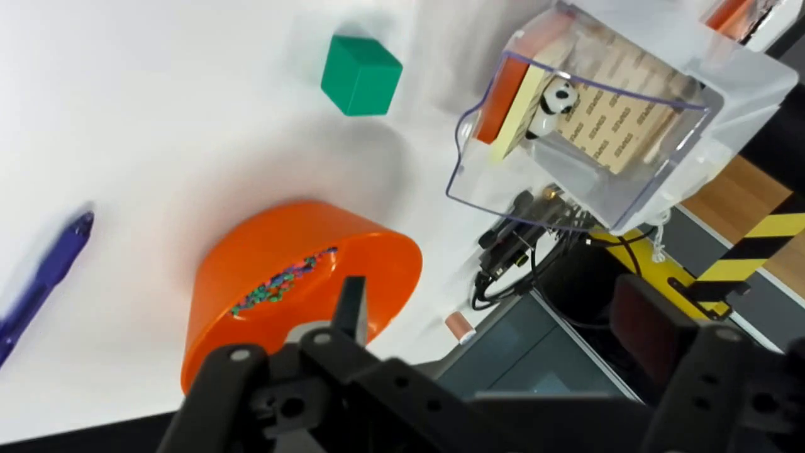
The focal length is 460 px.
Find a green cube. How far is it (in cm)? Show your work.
Location: (361, 75)
Opposite edges: (324, 68), (396, 86)
Apparent size = √((396 - 324)² + (86 - 68)²) = 74 px
Physical size ≈ 4.0 cm
Depth = focal length · physical size / apparent size = 460 · 4.0 / 74 = 24.9 cm
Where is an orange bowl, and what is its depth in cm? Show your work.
Location: (251, 251)
Opposite edges: (190, 312), (418, 246)
Apparent size = √((418 - 190)² + (312 - 246)²) = 237 px
Physical size ≈ 14.6 cm
Depth = focal length · physical size / apparent size = 460 · 14.6 / 237 = 28.3 cm
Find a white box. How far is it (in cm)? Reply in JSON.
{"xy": [748, 82], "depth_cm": 29.4}
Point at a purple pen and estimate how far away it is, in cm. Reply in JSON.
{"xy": [47, 271], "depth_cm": 22.6}
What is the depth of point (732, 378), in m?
0.092
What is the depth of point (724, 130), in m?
0.297
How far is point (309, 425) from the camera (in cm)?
11.4
